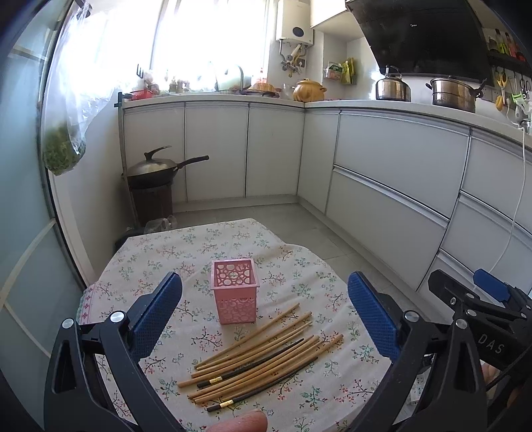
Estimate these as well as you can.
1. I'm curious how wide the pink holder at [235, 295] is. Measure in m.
I'd put it at 0.070 meters.
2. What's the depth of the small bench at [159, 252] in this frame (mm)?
Maybe 511 millimeters.
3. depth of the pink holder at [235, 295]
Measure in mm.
313 millimeters.
